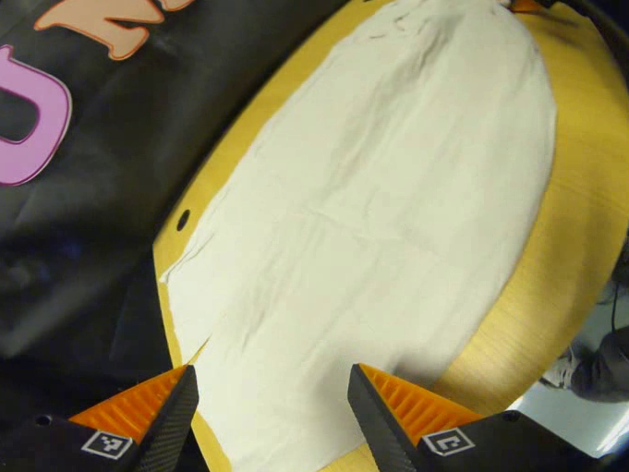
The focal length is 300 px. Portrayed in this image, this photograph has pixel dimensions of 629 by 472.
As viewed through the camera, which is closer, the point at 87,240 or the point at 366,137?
the point at 366,137

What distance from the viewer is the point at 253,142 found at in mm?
501

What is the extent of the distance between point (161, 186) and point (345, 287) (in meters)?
0.589

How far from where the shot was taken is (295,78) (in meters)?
0.560

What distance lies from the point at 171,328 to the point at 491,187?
0.496 meters

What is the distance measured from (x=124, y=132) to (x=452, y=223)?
0.647 m

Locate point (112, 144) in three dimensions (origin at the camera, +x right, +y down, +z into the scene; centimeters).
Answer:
(-42.9, -23.8, 50.6)

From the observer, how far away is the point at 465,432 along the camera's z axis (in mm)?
64

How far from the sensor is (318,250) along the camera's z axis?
0.286 m

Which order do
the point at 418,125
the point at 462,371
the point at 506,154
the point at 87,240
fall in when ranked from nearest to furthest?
the point at 462,371
the point at 506,154
the point at 418,125
the point at 87,240

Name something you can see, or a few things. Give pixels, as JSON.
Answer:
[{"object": "wooden counter", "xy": [590, 216]}]

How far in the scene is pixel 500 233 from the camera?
17.4 cm

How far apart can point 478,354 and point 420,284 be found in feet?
0.233

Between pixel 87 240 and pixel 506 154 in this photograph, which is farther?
pixel 87 240

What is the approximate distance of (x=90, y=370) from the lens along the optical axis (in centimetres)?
57.9

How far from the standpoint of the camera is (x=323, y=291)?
258 millimetres

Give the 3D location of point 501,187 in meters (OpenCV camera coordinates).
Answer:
(0.140, -0.042, 0.185)

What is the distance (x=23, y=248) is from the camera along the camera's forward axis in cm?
41.9
